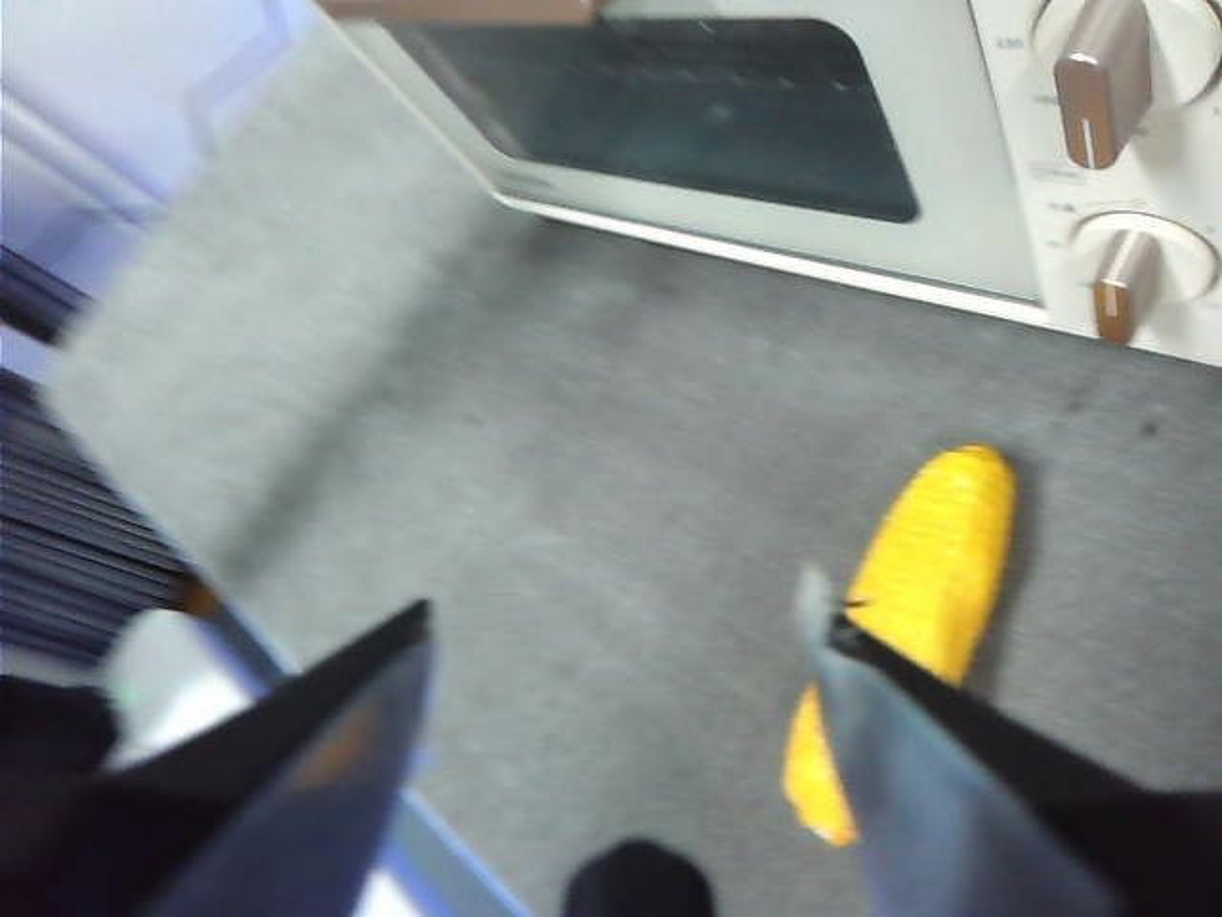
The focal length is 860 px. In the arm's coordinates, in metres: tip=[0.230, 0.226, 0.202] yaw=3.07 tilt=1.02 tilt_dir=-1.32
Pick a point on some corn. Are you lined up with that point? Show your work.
Corn: at (936, 574)
Spot straight below the gripper: (891, 822)
Error right in the image: about 0.031 m
Error up in the image: about 0.065 m
Image right, in the arm's axes = (cos(yaw), sin(yaw)) = (cos(3.07), sin(3.07)) = (-0.997, 0.072)
Image up, in the arm's axes = (-sin(yaw), cos(yaw)) = (-0.072, -0.997)
Move = error right * image right + error up * image up = 0.031 * (-0.997, 0.072) + 0.065 * (-0.072, -0.997) = (-0.036, -0.063) m
Target = tip + move = (0.230, 0.226) + (-0.036, -0.063) = (0.194, 0.163) m
Distance to move = sqrt((-0.036)^2 + (-0.063)^2) = 0.073 m
Lined up (within 0.02 m)? 0.073 >= 0.02, so no
